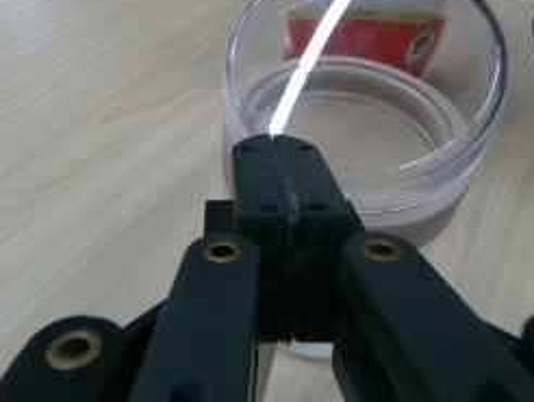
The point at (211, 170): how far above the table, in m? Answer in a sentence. It's 0.00 meters up.
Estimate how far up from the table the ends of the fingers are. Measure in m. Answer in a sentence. I'd estimate 0.11 meters.
